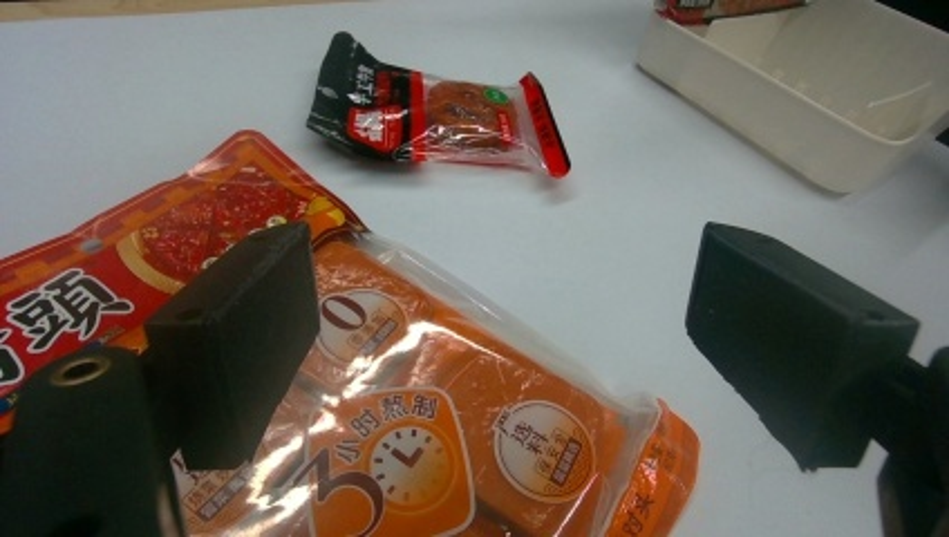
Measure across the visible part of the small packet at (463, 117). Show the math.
Real size: about 15.2 cm
Edge pixels: (318, 85), (560, 140)
Size in the image = sqrt((560 - 318)^2 + (140 - 85)^2) = 248 px
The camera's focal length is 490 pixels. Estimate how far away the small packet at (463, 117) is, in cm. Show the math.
Distance = focal length * real size / size in the image = 490 * 15.2 / 248 = 30.0 cm
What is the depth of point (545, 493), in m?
0.155
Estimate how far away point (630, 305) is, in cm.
24.8
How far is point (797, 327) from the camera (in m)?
0.075
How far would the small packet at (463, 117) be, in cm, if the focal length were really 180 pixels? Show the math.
Distance = focal length * real size / size in the image = 180 * 15.2 / 248 = 11.0 cm
